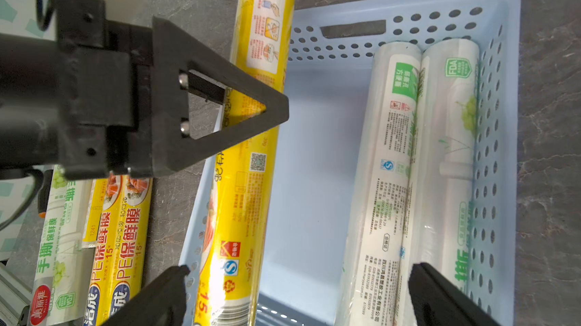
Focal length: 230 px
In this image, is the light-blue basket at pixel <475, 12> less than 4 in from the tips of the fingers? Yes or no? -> No
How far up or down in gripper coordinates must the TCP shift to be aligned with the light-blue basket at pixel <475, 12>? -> 4.0 in up
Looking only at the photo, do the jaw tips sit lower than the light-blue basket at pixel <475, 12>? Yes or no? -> Yes
